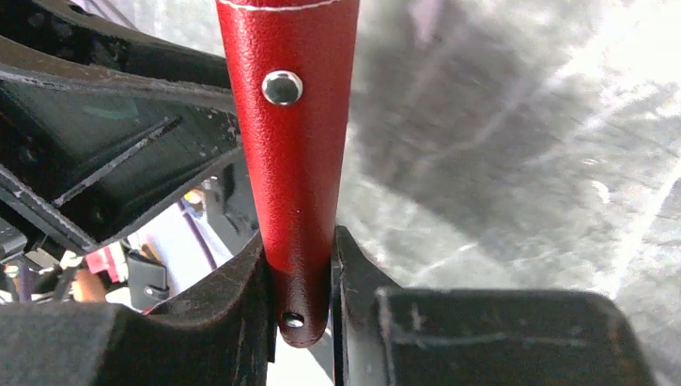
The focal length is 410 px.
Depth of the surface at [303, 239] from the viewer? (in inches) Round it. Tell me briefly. The range from the camera to the surface at [303, 239] is 4 in.
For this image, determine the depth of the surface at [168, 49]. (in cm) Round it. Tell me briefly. From where the picture was taken, the surface at [168, 49] is about 15 cm away.
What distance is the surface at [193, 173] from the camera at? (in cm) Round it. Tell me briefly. The range from the camera to the surface at [193, 173] is 15 cm.
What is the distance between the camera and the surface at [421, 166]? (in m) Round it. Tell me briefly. The distance from the camera to the surface at [421, 166] is 0.16 m.
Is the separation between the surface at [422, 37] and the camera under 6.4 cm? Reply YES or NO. NO
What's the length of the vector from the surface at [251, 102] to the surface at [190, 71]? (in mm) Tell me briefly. distance from the surface at [251, 102] to the surface at [190, 71] is roughly 96 mm
